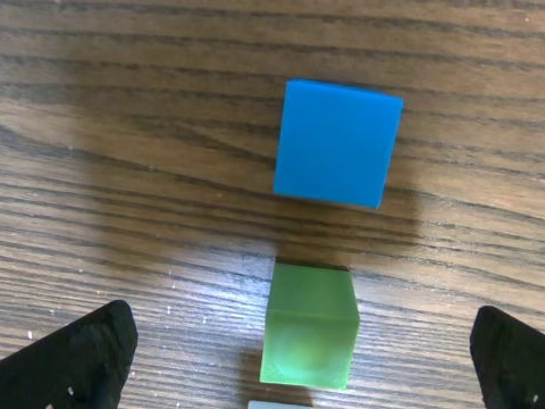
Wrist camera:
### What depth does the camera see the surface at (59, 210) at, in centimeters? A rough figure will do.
Approx. 12 cm

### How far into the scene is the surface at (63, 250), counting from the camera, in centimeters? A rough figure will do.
Approx. 13 cm

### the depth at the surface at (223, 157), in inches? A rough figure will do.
Approx. 5 in

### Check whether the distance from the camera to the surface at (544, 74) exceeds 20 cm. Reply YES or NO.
NO

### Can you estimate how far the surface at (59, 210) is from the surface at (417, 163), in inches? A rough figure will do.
Approx. 5 in

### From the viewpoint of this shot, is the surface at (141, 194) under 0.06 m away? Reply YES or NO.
NO

